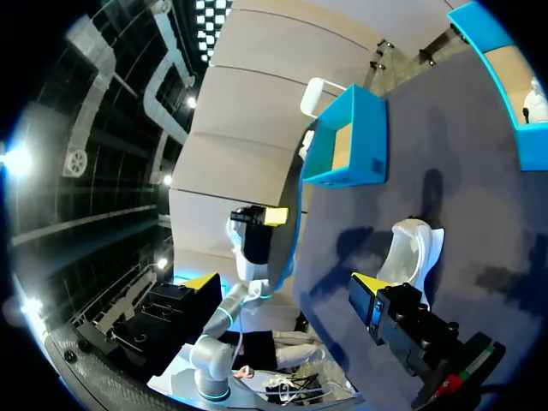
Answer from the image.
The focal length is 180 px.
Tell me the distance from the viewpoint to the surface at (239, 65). 56.3in
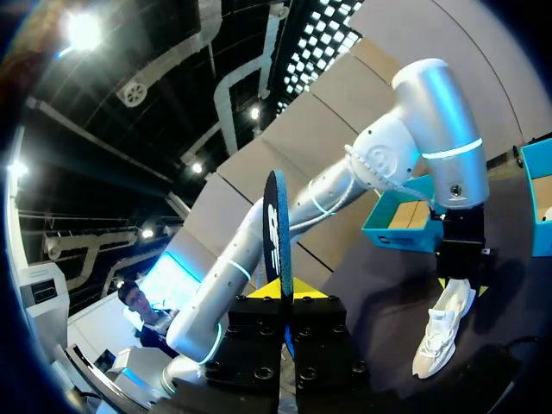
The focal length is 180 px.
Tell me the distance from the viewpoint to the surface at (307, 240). 71.5in
